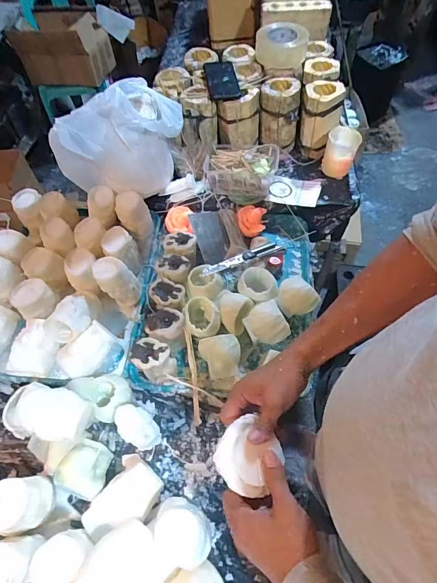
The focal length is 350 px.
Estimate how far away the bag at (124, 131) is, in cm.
73.3
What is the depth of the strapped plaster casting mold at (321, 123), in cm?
87.0
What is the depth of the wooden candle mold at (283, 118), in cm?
86.7
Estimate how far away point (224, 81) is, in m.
0.82
